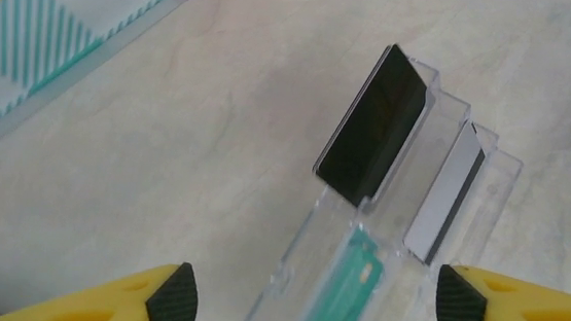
Depth aside, aligning with the teal card near x=334, y=317 needs a move of 11mm to the right and 108mm down.
The silver-grey card near x=448, y=194 is located 170mm from the end effector's fingertips.
The black card near x=377, y=128 is located 142mm from the end effector's fingertips.
